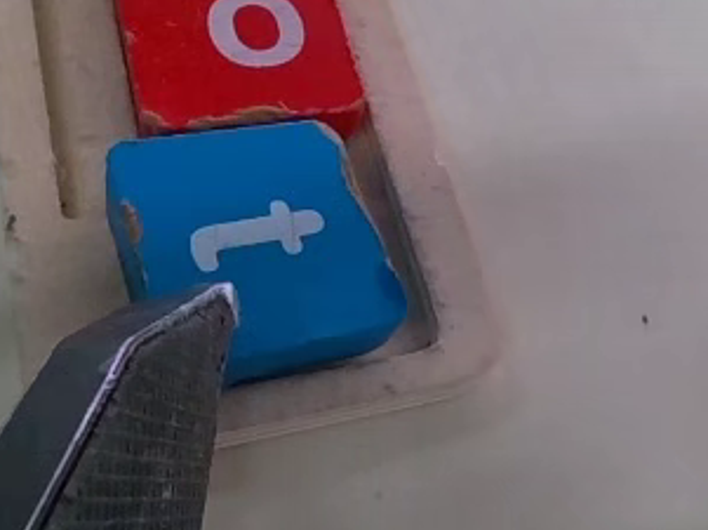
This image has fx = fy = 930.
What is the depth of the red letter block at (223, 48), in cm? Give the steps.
Actual size ~ 3.1 cm
Edge pixels: (128, 55), (346, 40)
Size in the image = sqrt((346 - 128)**2 + (55 - 40)**2) = 219 px
Distance from the camera = focal length * actual size / size in the image = 930 * 3.1 / 219 = 13.2 cm
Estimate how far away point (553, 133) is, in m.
0.14
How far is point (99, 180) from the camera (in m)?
0.12
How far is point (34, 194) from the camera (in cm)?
11.6
